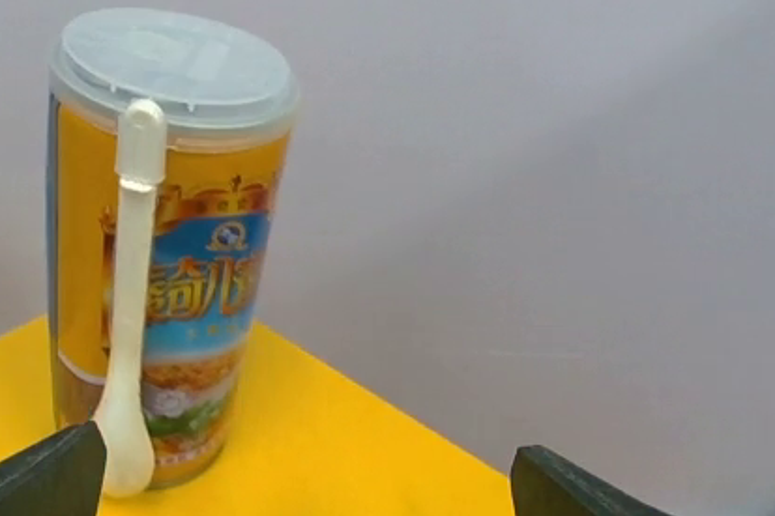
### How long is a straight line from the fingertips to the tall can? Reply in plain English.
Measured at the fingertips, my distance to the tall can is 9.4 cm.

